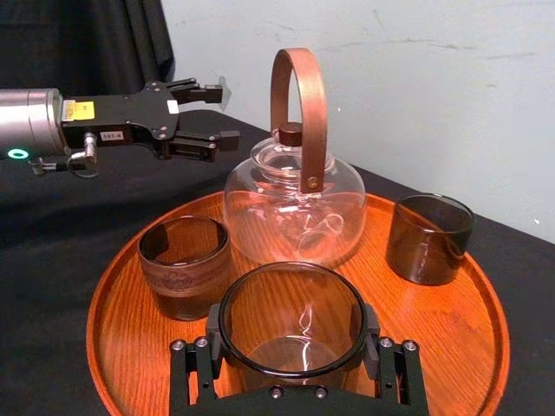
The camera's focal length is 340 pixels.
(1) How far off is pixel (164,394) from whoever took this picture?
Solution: Roughly 0.221 metres.
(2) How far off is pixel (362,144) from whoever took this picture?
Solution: Roughly 0.525 metres.
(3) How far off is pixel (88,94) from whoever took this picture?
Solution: Roughly 0.906 metres.
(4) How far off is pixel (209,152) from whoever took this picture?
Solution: Roughly 0.311 metres.
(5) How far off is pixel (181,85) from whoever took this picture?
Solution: Roughly 0.360 metres.
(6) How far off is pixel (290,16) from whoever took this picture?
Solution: Roughly 0.550 metres.
